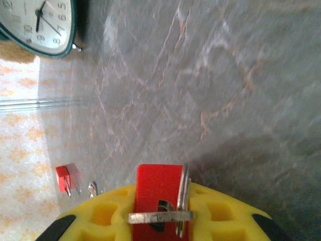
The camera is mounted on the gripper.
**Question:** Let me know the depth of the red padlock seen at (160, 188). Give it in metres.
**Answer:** 0.077 meters

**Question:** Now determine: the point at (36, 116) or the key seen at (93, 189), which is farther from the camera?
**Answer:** the point at (36, 116)

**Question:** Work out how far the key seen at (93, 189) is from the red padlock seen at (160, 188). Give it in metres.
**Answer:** 0.229 meters

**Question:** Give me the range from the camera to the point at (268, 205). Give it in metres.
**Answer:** 0.077 meters

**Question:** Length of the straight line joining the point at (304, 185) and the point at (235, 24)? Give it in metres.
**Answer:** 0.065 meters

